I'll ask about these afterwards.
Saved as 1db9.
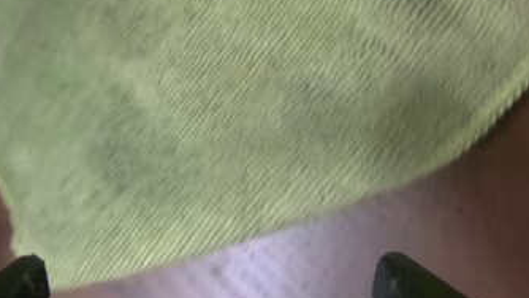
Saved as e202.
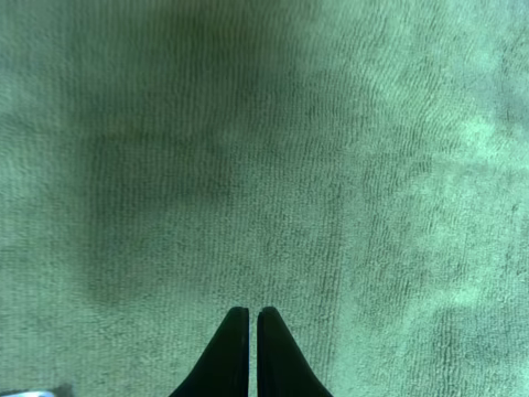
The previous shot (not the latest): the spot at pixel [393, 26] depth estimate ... 150 mm
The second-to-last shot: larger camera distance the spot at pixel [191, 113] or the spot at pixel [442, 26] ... the spot at pixel [191, 113]
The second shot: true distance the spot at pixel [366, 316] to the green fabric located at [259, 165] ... 88 mm
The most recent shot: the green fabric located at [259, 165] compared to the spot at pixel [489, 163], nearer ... the green fabric located at [259, 165]
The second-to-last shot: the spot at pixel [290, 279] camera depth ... 171 mm
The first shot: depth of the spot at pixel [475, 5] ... 140 mm
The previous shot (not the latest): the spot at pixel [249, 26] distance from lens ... 170 mm
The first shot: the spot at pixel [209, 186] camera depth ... 181 mm
